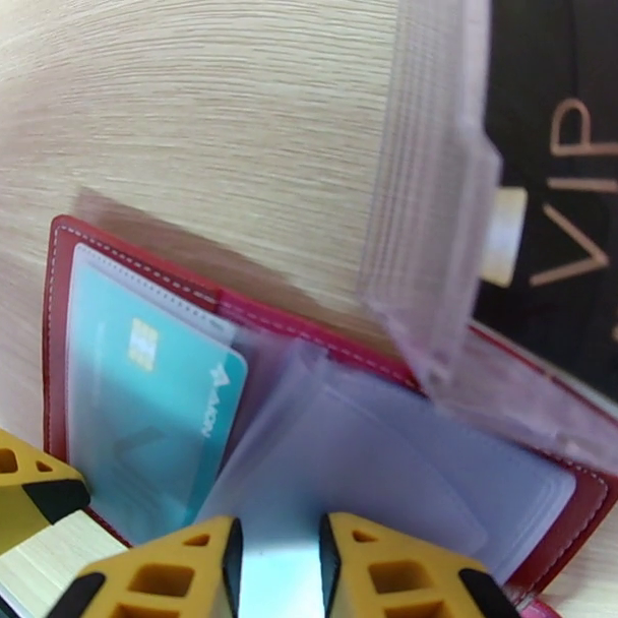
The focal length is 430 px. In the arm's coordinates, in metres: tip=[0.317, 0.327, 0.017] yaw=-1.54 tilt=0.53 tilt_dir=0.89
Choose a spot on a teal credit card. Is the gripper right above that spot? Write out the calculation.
Teal credit card: pixel (153, 384)
Spot straight below the gripper: (293, 521)
Gap right in the image ≈ -0.036 m
Gap up in the image ≈ 0.032 m
Image right, in the arm's axes = (cos(yaw), sin(yaw)) = (cos(-1.54), sin(-1.54)) = (0.031, -1.000)
Image up, in the arm's axes = (-sin(yaw), cos(yaw)) = (1.000, 0.031)
Move = gap right × image right + gap up × image up = -0.036 × (0.031, -1.000) + 0.032 × (1.000, 0.031) = (0.031, 0.037) m
New position = tip + move = (0.317, 0.327) + (0.031, 0.037) = (0.348, 0.364) m
Distance to move = √(0.031² + 0.037²) = 0.048 m
Lined up (within 0.02 m)? 0.048 ≥ 0.02, so no
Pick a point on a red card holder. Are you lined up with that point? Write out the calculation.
Red card holder: pixel (597, 492)
Spot straight below the gripper: (293, 521)
Gap right in the image ≈ 0.070 m
Gap up in the image ≈ 0.014 m
Image right, in the arm's axes = (cos(yaw), sin(yaw)) = (cos(-1.54), sin(-1.54)) = (0.031, -1.000)
Image up, in the arm's axes = (-sin(yaw), cos(yaw)) = (1.000, 0.031)
Move = gap right × image right + gap up × image up = 0.070 × (0.031, -1.000) + 0.014 × (1.000, 0.031) = (0.016, -0.070) m
New position = tip + move = (0.317, 0.327) + (0.016, -0.070) = (0.333, 0.257) m
Distance to move = √(0.016² + (-0.070)²) = 0.072 m
Lined up (within 0.02 m)? 0.072 ≥ 0.02, so no
